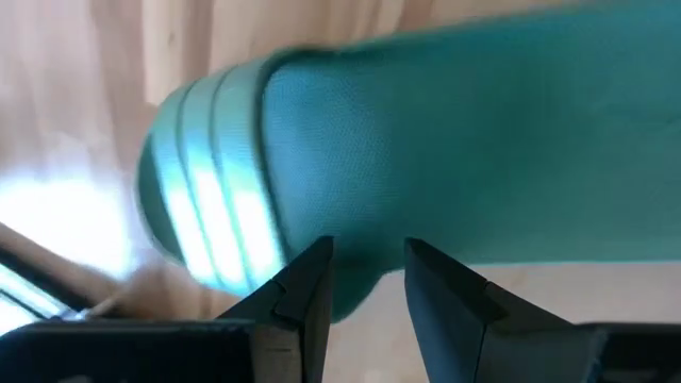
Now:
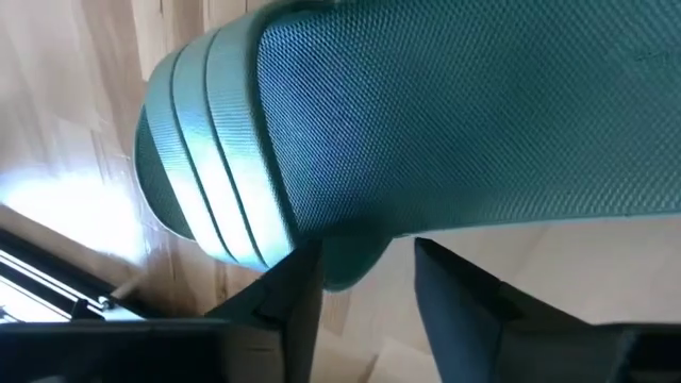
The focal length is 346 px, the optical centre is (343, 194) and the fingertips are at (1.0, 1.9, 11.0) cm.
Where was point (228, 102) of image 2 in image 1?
[232, 135]
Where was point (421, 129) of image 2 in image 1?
[418, 168]
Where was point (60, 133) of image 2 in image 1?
[58, 144]
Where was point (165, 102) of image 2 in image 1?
[170, 132]
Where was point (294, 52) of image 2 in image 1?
[299, 94]
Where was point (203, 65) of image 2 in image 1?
[212, 101]
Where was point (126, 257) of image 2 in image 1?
[109, 273]
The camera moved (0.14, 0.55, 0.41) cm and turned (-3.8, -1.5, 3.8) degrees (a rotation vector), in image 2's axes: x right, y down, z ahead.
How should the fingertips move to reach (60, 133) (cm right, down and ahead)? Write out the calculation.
Match in image 1: (58, 144)
Lens distortion: small
Without the rotation = (58, 144) rotated by (3.8, 1.5, -3.8) degrees = (67, 140)
Shift in x = 67 - 60 = 7 px, too small to triangulate
Depth by eye ≈ 24.1 cm
Right of the camera ≈ -20.0 cm
Down from the camera ≈ -4.3 cm
From the fingertips = (right, down, depth) - fingertips = (-20.0, -4.3, 24.1) - (1.0, 1.9, 11.0) = (-21.0, -6.2, 13.1) cm
Would closing now pinch that exact spot? no
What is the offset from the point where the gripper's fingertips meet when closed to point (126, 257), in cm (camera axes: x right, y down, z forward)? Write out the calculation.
Match in image 1: (109, 273)
Lens distortion: small
Without the rotation = (109, 273) rotated by (3.8, 1.5, -3.8) degrees = (130, 263)
Shift in y = 263 - 257 = 6 px, too small to triangulate
Depth by eye ≈ 28.9 cm
Right of the camera ≈ -18.4 cm
Down from the camera ≈ 5.3 cm
From the fingertips = (right, down, depth) - fingertips = (-18.4, 5.3, 28.9) - (1.0, 1.9, 11.0) = (-19.4, 3.4, 17.9) cm
Would closing now pinch that exact spot? no
